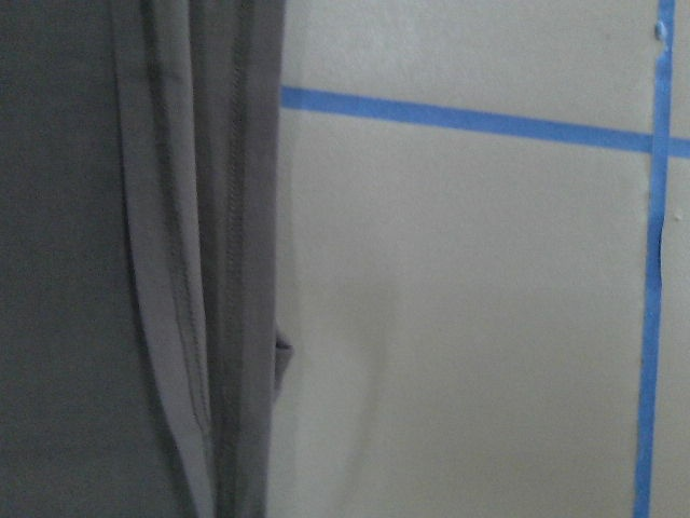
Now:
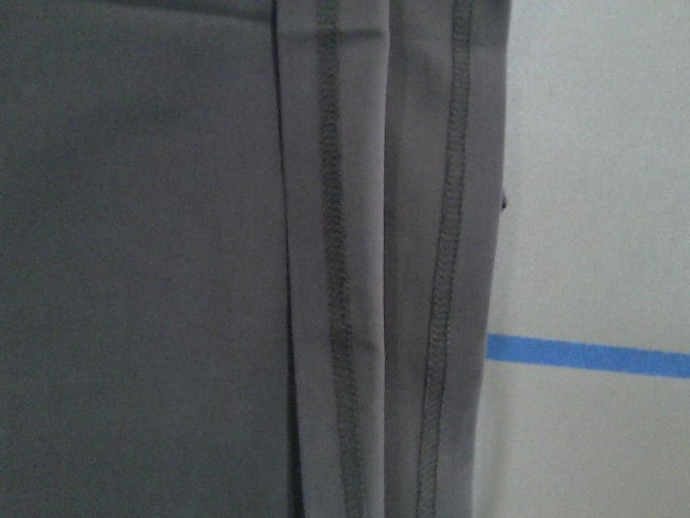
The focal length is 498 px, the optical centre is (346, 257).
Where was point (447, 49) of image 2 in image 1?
out of view
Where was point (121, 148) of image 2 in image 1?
out of view
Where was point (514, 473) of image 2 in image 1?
[310, 193]
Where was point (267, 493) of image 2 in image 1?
[97, 199]
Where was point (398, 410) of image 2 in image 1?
[207, 136]
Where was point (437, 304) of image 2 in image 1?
[237, 51]
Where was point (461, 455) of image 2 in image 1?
[263, 174]
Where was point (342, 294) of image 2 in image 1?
[154, 38]
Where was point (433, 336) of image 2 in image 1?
[235, 76]
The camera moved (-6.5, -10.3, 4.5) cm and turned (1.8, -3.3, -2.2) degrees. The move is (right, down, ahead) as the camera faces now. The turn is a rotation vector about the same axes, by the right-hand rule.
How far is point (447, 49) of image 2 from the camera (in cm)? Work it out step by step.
Match in image 1: out of view, so can't triangulate
Depth by eye ≈ 18.8 cm
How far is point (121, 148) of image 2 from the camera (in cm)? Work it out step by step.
Match in image 1: out of view, so can't triangulate
Depth by eye ≈ 17.1 cm
